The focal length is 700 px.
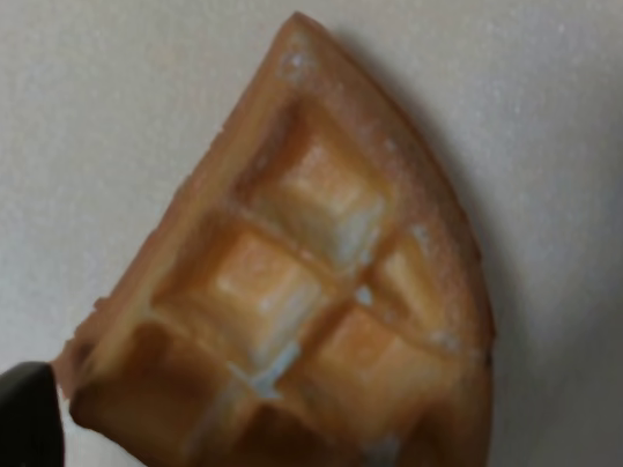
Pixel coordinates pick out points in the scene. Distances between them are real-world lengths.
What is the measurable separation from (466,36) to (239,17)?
0.04 m

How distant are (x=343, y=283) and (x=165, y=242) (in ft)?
0.10

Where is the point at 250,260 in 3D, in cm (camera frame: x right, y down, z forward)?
(-1.1, 0.5, 12.1)

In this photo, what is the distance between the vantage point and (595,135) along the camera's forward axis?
0.470ft

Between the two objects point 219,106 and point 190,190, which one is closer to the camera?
point 190,190

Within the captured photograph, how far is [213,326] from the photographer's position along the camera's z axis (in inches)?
4.68

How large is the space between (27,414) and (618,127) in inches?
4.72

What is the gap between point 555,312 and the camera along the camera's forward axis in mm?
155

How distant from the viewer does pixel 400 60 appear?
0.14 metres

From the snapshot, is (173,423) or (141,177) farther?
(141,177)

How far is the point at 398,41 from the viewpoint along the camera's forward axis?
139 millimetres

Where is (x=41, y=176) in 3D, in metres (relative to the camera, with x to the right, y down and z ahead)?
(-0.057, -0.012, 0.151)

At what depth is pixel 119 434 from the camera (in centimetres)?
12.3

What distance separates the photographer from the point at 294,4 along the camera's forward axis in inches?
5.41

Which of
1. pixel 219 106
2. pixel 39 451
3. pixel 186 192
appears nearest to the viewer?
pixel 39 451

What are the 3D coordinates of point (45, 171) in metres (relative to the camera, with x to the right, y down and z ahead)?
(-0.056, -0.013, 0.150)

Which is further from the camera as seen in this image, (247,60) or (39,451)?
(247,60)

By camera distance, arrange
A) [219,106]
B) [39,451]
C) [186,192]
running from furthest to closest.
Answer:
[219,106] > [186,192] > [39,451]

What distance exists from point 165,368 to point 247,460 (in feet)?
0.07

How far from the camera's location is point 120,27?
141 mm

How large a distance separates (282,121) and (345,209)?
18mm

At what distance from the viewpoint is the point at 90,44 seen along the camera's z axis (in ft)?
0.47

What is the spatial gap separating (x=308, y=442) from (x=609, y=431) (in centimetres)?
8.1
